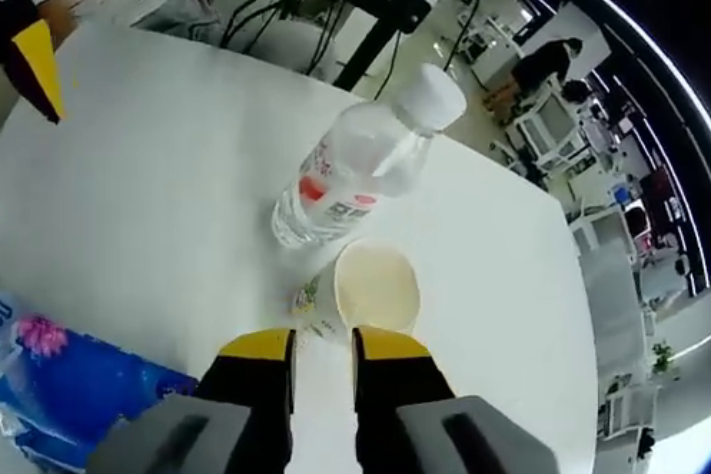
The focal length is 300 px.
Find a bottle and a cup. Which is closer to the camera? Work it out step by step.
Bottle: pixel (369, 158), depth ≈ 15.5 cm
Cup: pixel (366, 288), depth ≈ 17.6 cm
Compare the depths: 15.5 < 17.6
Closer to the camera: bottle
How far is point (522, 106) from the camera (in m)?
2.640
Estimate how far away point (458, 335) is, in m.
0.286
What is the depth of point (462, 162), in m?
0.470
